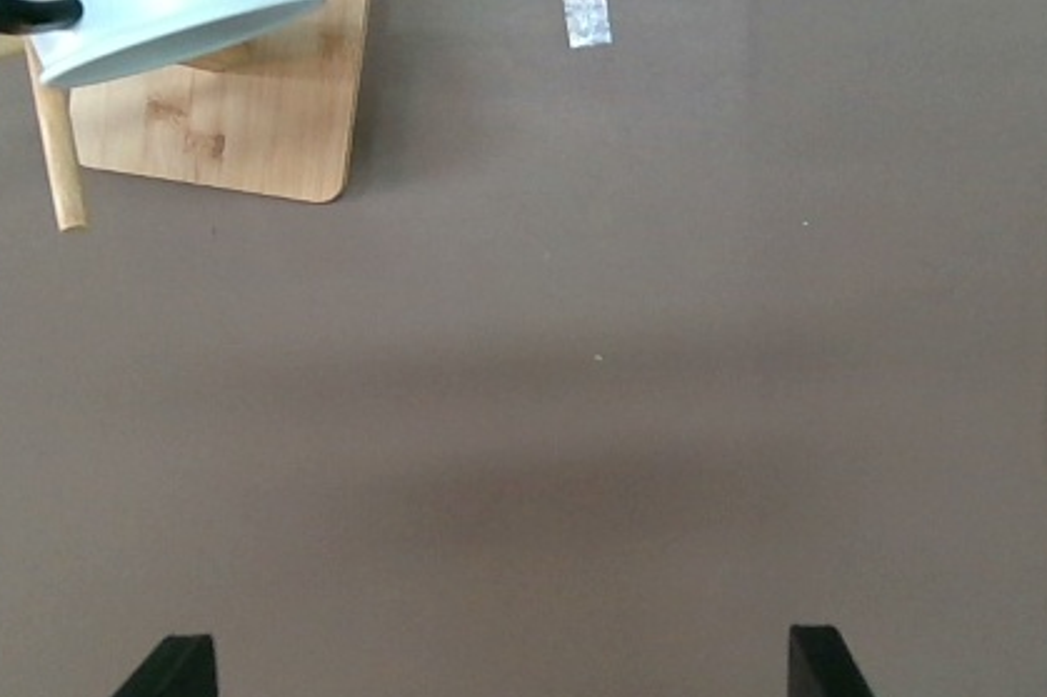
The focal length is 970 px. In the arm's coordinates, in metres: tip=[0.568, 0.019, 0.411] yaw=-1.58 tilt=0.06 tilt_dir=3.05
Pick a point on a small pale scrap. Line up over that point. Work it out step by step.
Small pale scrap: pixel (585, 18)
Where the gripper would land: (556, 286)
Gap right in the image: about 0.021 m
Gap up in the image: about 0.155 m
Image right, in the arm's axes = (cos(yaw), sin(yaw)) = (cos(-1.58), sin(-1.58)) = (-0.009, -1.000)
Image up, in the arm's axes = (-sin(yaw), cos(yaw)) = (1.000, -0.009)
Move = gap right * image right + gap up * image up = 0.021 * (-0.009, -1.000) + 0.155 * (1.000, -0.009) = (0.155, -0.022) m
Target = tip + move = (0.568, 0.019) + (0.155, -0.022) = (0.723, -0.003) m
Length of the move = sqrt(0.155^2 + (-0.022)^2) = 0.157 m
Lined up already (within 0.02 m)? 0.157 >= 0.02, so no
